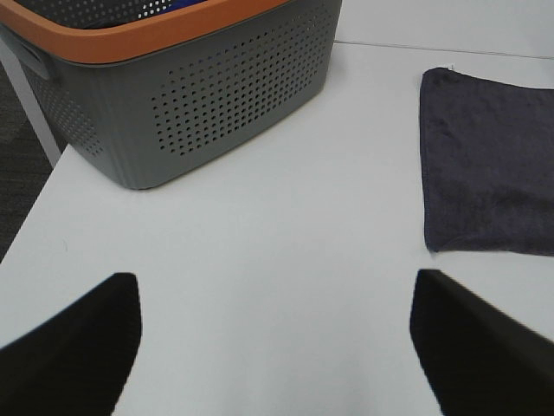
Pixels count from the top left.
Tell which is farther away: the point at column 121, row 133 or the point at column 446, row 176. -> point at column 446, row 176
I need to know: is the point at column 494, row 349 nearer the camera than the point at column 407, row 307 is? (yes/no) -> yes
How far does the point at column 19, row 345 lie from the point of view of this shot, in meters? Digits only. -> 0.080
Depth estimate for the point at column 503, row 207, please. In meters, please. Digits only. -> 0.479
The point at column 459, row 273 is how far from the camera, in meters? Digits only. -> 0.423
